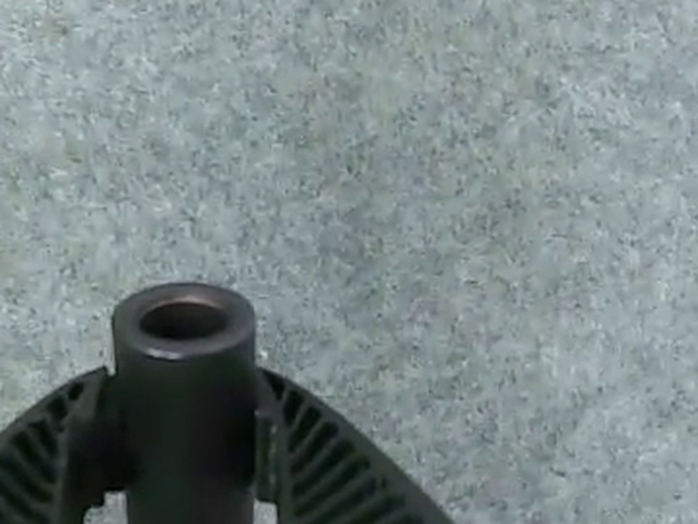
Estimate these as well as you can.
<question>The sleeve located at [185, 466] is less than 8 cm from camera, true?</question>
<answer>No</answer>
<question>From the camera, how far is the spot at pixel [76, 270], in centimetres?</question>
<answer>I'd estimate 25.1 cm.</answer>
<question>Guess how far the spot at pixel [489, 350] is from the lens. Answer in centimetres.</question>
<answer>That's 28.9 cm.</answer>
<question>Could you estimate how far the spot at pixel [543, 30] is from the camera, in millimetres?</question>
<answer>Roughly 323 mm from the viewpoint.</answer>
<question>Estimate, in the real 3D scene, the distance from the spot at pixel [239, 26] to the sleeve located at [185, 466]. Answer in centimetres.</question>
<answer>Best guess: 19.2 cm.</answer>
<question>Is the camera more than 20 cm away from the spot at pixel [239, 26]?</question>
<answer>Yes</answer>
